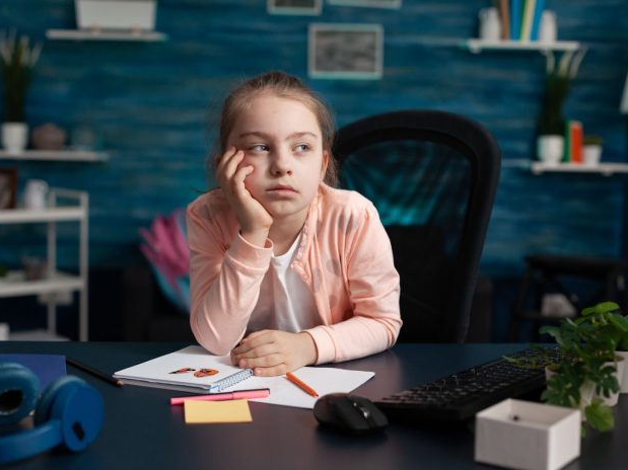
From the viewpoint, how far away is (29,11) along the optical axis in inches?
159

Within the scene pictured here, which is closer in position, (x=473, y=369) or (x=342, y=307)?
(x=473, y=369)

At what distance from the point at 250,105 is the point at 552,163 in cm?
305

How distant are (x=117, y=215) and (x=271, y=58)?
106 centimetres

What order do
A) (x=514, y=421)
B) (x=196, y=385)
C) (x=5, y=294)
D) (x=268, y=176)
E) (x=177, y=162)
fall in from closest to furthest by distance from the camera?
(x=514, y=421) → (x=196, y=385) → (x=268, y=176) → (x=5, y=294) → (x=177, y=162)

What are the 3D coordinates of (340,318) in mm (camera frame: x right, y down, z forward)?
(45, 143, 1499)

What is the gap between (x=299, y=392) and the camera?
1.07m

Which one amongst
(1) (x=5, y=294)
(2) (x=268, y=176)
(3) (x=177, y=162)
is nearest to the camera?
(2) (x=268, y=176)

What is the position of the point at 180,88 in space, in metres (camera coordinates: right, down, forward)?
(-0.64, -0.70, 4.17)

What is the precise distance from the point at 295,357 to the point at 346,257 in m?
0.32

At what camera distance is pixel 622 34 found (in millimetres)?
4319

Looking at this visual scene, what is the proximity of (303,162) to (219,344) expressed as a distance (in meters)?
0.30

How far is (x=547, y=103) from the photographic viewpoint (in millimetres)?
4253

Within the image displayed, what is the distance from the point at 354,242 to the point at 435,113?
41cm

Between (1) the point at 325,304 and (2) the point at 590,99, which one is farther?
(2) the point at 590,99

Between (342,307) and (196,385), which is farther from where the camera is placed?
(342,307)

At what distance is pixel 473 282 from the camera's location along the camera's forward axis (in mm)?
1595

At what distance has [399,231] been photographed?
1.75m

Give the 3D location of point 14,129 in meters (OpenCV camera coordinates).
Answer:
(-1.34, -0.48, 3.93)

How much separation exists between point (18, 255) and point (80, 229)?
32cm

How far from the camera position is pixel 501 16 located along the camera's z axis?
4.14m

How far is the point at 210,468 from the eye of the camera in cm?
80

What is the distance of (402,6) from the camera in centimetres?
422
